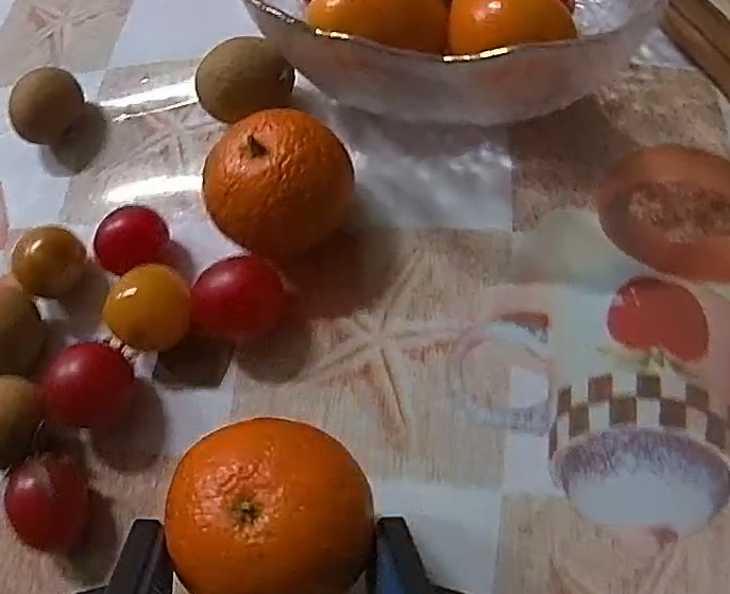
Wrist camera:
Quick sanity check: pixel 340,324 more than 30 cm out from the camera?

Nope

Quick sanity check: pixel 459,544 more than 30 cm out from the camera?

Nope

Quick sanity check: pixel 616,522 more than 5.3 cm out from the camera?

Yep

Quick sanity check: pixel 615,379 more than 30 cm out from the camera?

Nope

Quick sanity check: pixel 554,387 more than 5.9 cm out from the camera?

Yep

